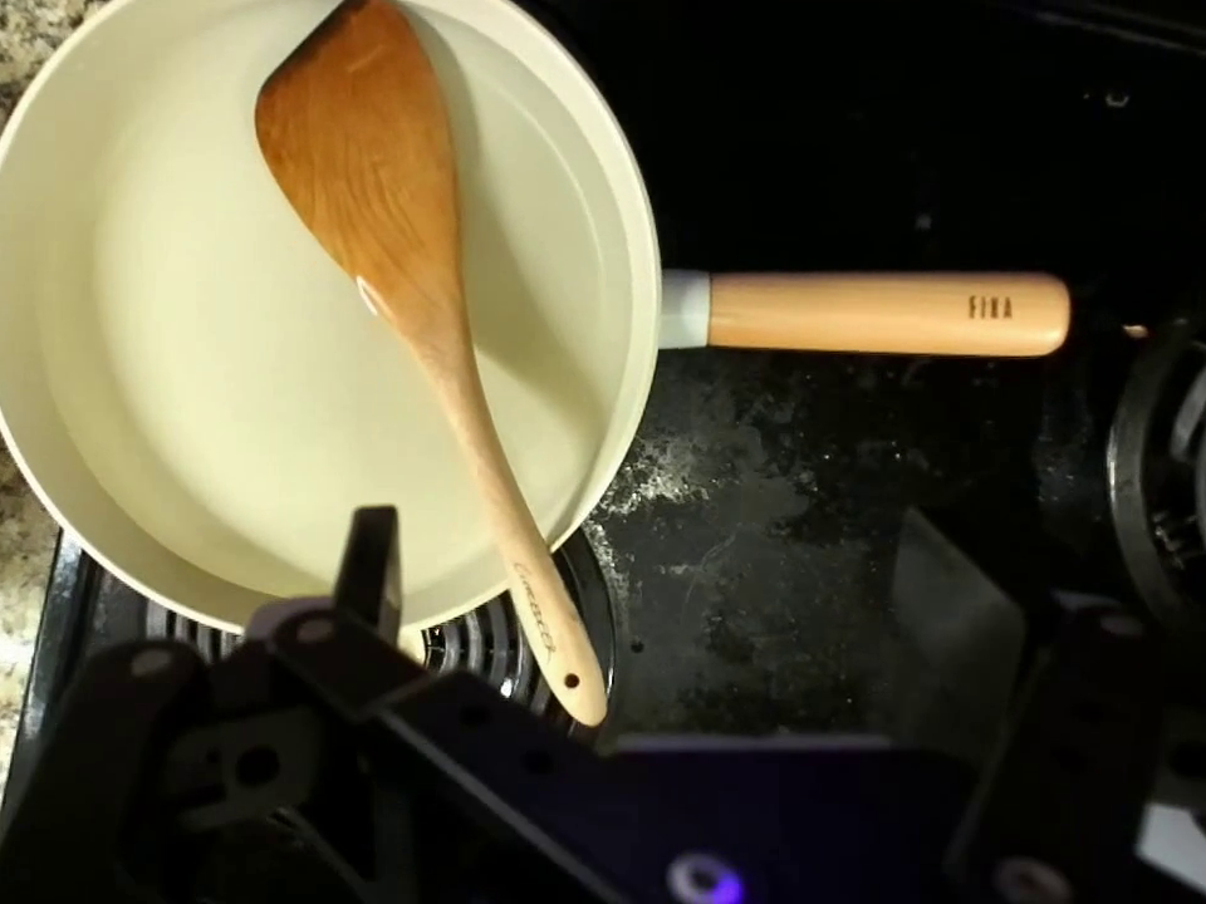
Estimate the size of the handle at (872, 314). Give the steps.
Actual span ≈ 15.6 cm
Edges: (663, 314), (1069, 314)
Span in pixels = 1069 - 663 = 406 px
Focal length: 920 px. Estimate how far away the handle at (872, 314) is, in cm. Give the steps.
Distance from the camera = focal length × actual span / span in pixels = 920 × 15.6 / 406 = 35.3 cm
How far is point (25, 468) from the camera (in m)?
0.39
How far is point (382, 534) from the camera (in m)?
0.14
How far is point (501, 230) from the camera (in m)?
0.41
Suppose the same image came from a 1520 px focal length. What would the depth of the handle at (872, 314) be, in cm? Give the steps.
Distance from the camera = focal length × actual span / span in pixels = 1520 × 15.6 / 406 = 58.4 cm
